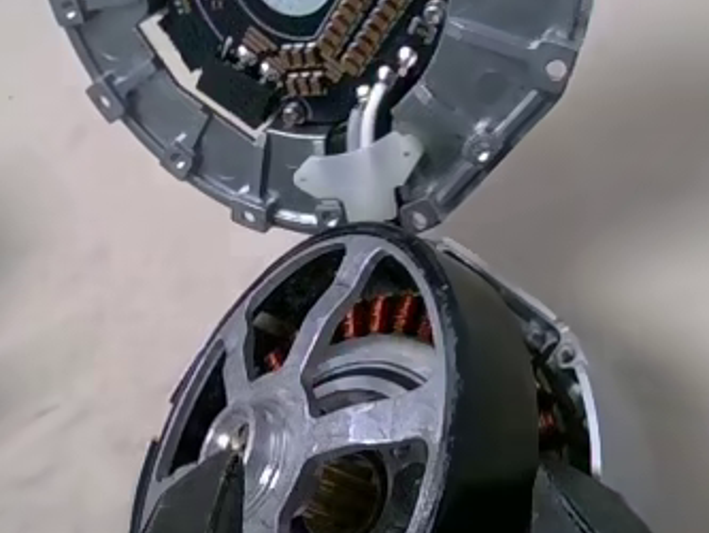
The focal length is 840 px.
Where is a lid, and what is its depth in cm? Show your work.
Pixel: (328, 28)
Endpoints: (71, 39), (580, 39)
Size in the image = 580 − 71 = 509 px
Physical size ≈ 8.6 cm
Distance = focal length × physical size ÷ size in the image = 840 × 8.6 ÷ 509 = 14.2 cm
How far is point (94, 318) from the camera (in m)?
0.26
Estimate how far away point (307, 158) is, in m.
0.14
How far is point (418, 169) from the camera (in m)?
0.14
